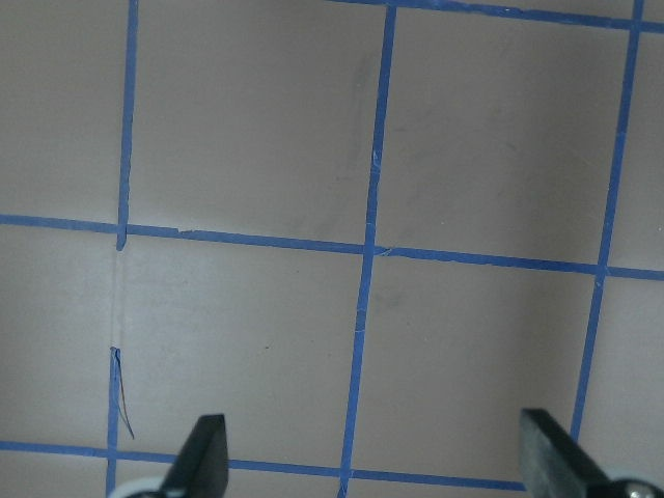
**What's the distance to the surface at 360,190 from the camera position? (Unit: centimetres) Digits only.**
47.8

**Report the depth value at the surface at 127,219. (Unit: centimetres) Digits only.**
47.7

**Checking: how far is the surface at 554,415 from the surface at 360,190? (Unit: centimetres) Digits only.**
31.7

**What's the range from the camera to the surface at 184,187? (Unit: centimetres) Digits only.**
47.4

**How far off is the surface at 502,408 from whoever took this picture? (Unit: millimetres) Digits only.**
510

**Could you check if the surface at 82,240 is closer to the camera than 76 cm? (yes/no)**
yes

